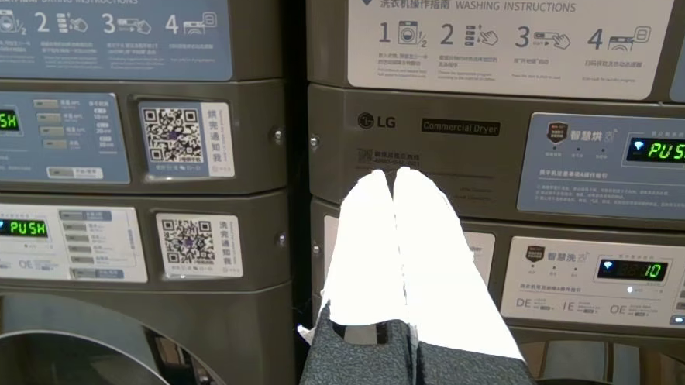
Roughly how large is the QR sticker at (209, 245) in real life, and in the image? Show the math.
Physical size: about 9.7 cm
Opposite edges: (161, 246), (240, 245)
Apparent size = sqrt((240 - 161)^2 + (246 - 245)^2) = 79 px
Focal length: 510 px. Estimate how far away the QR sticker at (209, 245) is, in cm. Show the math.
Depth = focal length * physical size / apparent size = 510 * 9.7 / 79 = 62.6 cm
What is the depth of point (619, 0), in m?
0.438
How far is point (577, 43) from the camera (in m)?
0.455
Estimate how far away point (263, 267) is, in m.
0.635
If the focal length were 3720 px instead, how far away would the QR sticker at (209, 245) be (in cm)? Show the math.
Depth = focal length * physical size / apparent size = 3720 * 9.7 / 79 = 456.8 cm
